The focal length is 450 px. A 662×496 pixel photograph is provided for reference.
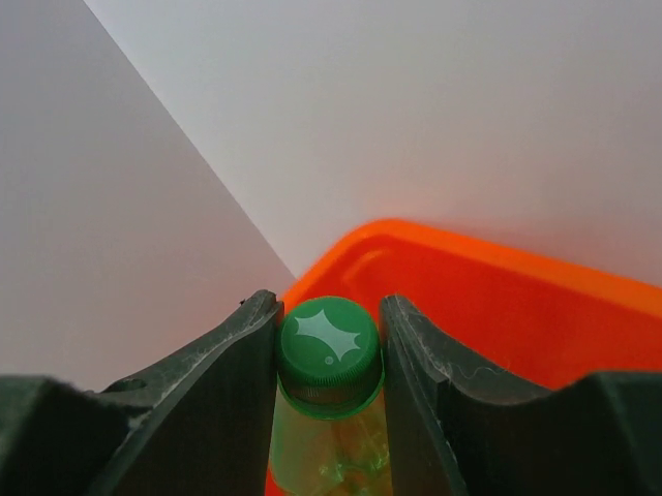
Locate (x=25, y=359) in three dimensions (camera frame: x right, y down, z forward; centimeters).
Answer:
(-24.9, 9.1, 36.7)

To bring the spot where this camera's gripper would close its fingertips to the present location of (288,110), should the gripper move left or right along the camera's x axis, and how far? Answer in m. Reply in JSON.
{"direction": "left", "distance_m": 0.033}

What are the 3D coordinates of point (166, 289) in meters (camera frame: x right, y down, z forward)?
(-0.165, 0.042, 0.451)

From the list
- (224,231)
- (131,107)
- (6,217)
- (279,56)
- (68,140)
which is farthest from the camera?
(224,231)

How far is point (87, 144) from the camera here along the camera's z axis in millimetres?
386

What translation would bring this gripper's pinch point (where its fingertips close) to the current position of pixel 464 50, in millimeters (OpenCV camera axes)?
(70, -121, 82)

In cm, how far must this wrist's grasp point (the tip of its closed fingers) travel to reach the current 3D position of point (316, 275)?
25.1

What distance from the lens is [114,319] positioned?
41.6 centimetres

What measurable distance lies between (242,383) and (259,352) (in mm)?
15

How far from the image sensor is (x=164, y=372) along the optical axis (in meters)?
0.082

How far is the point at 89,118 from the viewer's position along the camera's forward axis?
385 mm

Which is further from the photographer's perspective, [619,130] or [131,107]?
[131,107]

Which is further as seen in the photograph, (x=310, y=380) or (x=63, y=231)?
(x=63, y=231)

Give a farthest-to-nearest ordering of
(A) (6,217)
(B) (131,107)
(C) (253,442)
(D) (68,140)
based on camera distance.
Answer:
(B) (131,107)
(D) (68,140)
(A) (6,217)
(C) (253,442)

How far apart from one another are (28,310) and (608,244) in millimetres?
428

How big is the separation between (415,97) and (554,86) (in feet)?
0.265

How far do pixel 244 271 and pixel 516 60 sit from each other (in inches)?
14.69

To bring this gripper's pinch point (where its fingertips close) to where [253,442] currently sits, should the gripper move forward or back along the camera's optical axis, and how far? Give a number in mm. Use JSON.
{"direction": "back", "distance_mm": 51}

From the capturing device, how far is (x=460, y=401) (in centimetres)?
6.0

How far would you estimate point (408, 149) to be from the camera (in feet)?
1.002

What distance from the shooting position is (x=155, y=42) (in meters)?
0.371

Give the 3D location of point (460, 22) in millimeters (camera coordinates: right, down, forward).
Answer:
(65, -113, 223)

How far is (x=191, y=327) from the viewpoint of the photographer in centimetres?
47.6

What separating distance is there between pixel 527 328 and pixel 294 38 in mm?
256

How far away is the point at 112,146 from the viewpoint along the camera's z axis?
40.0cm

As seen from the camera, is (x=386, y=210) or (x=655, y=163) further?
(x=386, y=210)

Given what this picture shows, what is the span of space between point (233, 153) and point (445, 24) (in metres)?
0.259
